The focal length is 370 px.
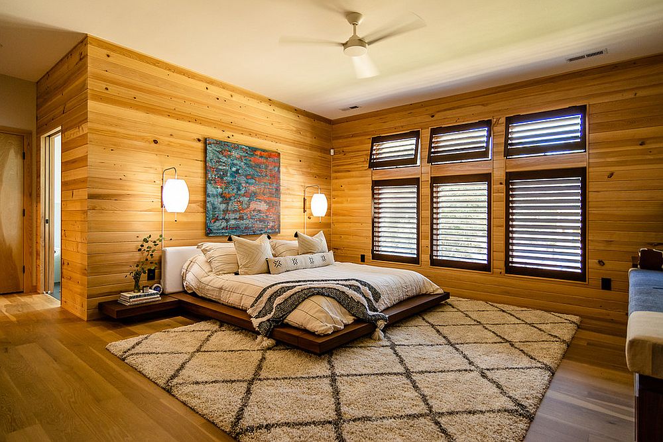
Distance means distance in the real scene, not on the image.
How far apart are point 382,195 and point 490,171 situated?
176cm

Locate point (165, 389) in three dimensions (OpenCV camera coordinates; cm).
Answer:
(-108, 110, 242)

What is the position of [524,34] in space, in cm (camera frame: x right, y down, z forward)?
(189, -183, 364)

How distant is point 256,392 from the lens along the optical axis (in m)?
2.37

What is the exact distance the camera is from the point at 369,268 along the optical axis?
15.7 feet

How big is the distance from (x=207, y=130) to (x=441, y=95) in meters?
3.35

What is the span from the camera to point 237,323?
11.6 ft

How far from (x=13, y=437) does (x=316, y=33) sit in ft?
12.3

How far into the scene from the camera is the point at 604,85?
4.25 m

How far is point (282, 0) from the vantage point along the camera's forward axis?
3109 mm

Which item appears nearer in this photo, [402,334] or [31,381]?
[31,381]

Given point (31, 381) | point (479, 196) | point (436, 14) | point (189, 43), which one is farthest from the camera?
point (479, 196)

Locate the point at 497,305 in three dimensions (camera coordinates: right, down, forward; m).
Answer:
(2.11, 1.08, 4.71)

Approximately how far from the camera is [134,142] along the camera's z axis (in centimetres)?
417

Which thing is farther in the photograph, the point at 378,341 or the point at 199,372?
the point at 378,341

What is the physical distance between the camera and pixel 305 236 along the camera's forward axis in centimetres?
505

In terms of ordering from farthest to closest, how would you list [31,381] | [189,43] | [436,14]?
[189,43] > [436,14] > [31,381]

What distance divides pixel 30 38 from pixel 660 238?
6.85m

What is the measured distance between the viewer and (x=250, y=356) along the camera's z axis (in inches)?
117

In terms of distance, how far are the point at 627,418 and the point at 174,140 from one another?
484 centimetres

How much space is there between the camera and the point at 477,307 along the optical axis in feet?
15.0

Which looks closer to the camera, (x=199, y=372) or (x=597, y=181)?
(x=199, y=372)

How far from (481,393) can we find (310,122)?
5104 millimetres
